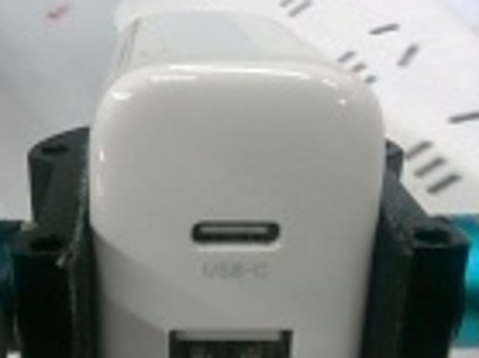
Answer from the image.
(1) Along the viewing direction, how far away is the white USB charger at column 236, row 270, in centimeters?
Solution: 8.7 centimeters
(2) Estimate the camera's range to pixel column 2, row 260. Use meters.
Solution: 0.085 meters
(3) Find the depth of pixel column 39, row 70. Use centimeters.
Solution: 34.8 centimeters
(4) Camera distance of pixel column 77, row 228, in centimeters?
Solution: 8.5 centimeters
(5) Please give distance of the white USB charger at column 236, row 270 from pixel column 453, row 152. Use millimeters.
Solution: 116 millimeters
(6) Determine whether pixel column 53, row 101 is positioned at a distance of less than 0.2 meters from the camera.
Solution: no
